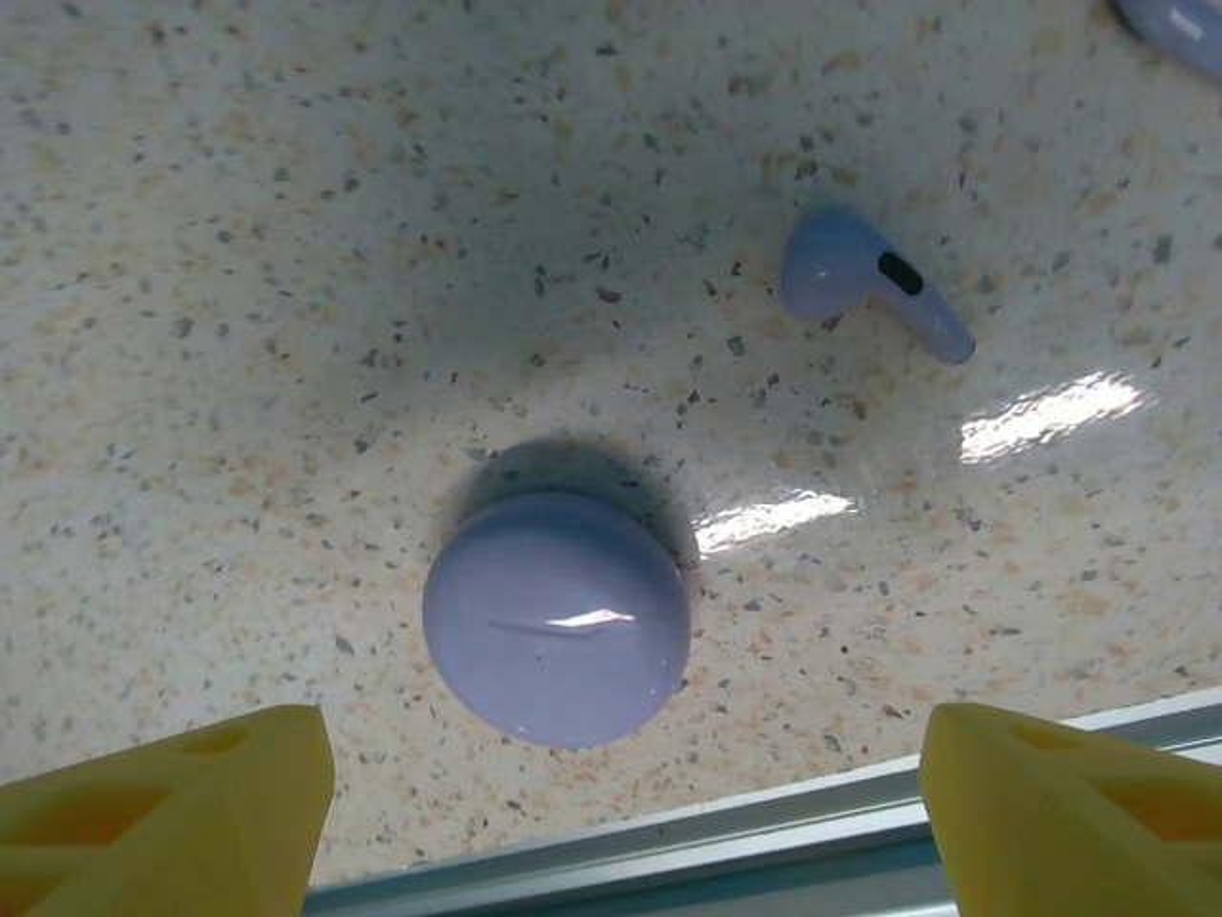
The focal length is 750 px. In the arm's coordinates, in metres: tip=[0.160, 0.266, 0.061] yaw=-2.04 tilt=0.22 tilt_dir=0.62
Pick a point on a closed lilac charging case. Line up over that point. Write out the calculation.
Closed lilac charging case: pixel (556, 616)
Going straight down, the gripper lands at: (664, 594)
Offset right in the picture: about -0.018 m
Offset up in the picture: about -0.002 m
Picture right, in the arm's axes = (cos(yaw), sin(yaw)) = (cos(-2.04), sin(-2.04)) = (-0.452, -0.892)
Picture up, in the arm's axes = (-sin(yaw), cos(yaw)) = (0.892, -0.452)
Move = offset right * picture right + offset up * picture up = -0.018 * (-0.452, -0.892) + (-0.002) * (0.892, -0.452) = (0.006, 0.017) m
Target = tip + move = (0.160, 0.266) + (0.006, 0.017) = (0.166, 0.283) m
Length of the move = sqrt(0.006^2 + 0.017^2) = 0.018 m
Lined up already (within 0.02 m)? 0.018 < 0.02, so yes
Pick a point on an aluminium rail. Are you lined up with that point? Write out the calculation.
Aluminium rail: pixel (764, 841)
Going straight down, the gripper lands at: (664, 594)
Offset right in the picture: about 0.020 m
Offset up in the picture: about -0.071 m
Picture right, in the arm's axes = (cos(yaw), sin(yaw)) = (cos(-2.04), sin(-2.04)) = (-0.452, -0.892)
Picture up, in the arm's axes = (-sin(yaw), cos(yaw)) = (0.892, -0.452)
Move = offset right * picture right + offset up * picture up = 0.020 * (-0.452, -0.892) + (-0.071) * (0.892, -0.452) = (-0.072, 0.014) m
Target = tip + move = (0.160, 0.266) + (-0.072, 0.014) = (0.088, 0.280) m
Length of the move = sqrt((-0.072)^2 + 0.014^2) = 0.073 m
Lined up (within 0.02 m)? 0.073 >= 0.02, so no
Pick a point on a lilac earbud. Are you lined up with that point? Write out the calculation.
Lilac earbud: pixel (873, 281)
Going straight down, the gripper lands at: (664, 594)
Offset right in the picture: about 0.028 m
Offset up in the picture: about 0.052 m
Picture right, in the arm's axes = (cos(yaw), sin(yaw)) = (cos(-2.04), sin(-2.04)) = (-0.452, -0.892)
Picture up, in the arm's axes = (-sin(yaw), cos(yaw)) = (0.892, -0.452)
Move = offset right * picture right + offset up * picture up = 0.028 * (-0.452, -0.892) + 0.052 * (0.892, -0.452) = (0.034, -0.048) m
Target = tip + move = (0.160, 0.266) + (0.034, -0.048) = (0.194, 0.218) m
Length of the move = sqrt(0.034^2 + (-0.048)^2) = 0.059 m
Lined up (within 0.02 m)? 0.059 >= 0.02, so no
